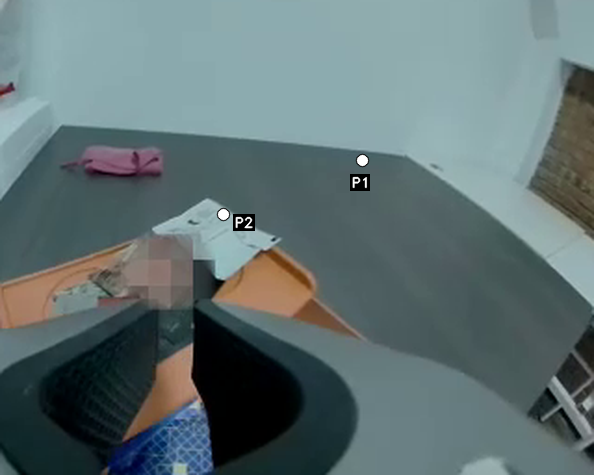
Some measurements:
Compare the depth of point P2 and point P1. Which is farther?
point P1
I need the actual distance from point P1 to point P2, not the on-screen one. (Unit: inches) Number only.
26.8
